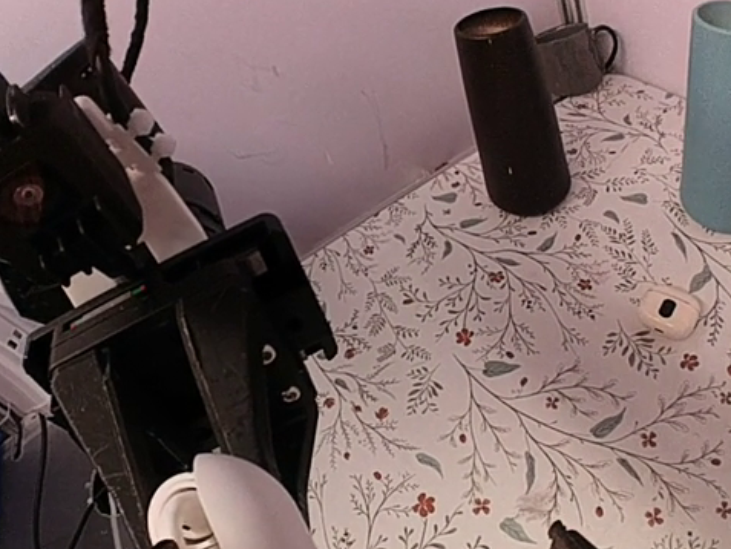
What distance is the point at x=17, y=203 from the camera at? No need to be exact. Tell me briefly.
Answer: Maybe 10 cm.
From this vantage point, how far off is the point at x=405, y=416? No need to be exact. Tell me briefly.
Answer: Estimated at 45 cm.
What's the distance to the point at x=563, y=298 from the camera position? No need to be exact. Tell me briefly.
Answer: Somewhere near 47 cm.
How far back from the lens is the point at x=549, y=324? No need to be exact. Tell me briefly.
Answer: About 45 cm from the camera.
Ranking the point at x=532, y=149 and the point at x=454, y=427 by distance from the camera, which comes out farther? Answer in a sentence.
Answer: It's the point at x=532, y=149.
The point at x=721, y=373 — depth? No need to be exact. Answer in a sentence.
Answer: I'd say 35 cm.
